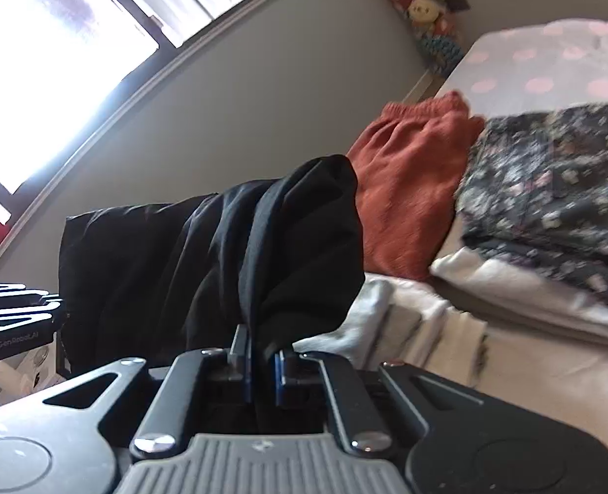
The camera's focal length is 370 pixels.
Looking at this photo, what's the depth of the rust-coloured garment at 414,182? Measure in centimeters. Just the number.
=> 46.2
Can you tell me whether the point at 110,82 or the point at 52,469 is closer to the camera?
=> point at 52,469
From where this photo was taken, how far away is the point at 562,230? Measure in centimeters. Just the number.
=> 29.6
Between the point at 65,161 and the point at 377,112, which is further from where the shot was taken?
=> point at 377,112
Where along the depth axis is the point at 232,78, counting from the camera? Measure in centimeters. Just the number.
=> 126.3
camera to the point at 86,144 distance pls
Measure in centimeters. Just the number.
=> 103.7
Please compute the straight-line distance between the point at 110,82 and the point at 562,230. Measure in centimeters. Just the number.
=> 140.2
